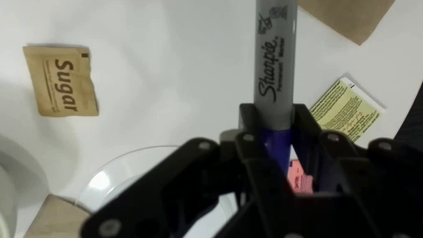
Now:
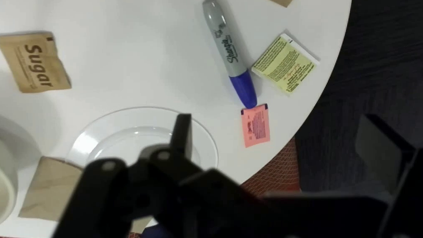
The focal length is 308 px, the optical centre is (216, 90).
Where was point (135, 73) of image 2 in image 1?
[175, 105]
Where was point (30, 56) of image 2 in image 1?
[58, 73]
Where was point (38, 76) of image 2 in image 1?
[64, 97]
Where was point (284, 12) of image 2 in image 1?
[353, 53]
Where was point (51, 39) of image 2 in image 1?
[86, 55]
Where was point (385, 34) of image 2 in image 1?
hidden
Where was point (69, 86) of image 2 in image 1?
[97, 113]
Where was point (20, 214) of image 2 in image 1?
out of view
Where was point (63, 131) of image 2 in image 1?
[79, 166]
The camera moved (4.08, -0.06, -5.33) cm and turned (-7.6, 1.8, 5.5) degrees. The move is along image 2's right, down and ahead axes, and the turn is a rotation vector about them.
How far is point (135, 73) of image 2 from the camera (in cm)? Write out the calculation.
In image 1: (175, 105)
Lens distortion: small
With the camera's turn undone = (175, 105) rotated by (7.6, -1.8, -5.5) degrees = (165, 68)
Disparity in x = 165 - 135 = 30 px
Pixels from centre = 165 - 216 = -51 px
Depth = (focal length * move right - pixels from centre * move ahead) / disparity = (308 * 4.08 - (-51) * (-5.33)) / 30 = (1256.64 - 271.83) / 30 = 984.81 / 30 = 32.8 cm
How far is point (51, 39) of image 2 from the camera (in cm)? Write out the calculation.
In image 1: (86, 55)
Lens distortion: small
With the camera's turn undone = (86, 55) rotated by (7.6, -1.8, -5.5) degrees = (67, 26)
Disparity in x = 67 - 51 = 16 px
Pixels from centre = 67 - 216 = -149 px
Depth = (focal length * move right - pixels from centre * move ahead) / disparity = (308 * 4.08 - (-149) * (-5.33)) / 16 = (1256.64 - 794.17) / 16 = 462.47 / 16 = 28.9 cm
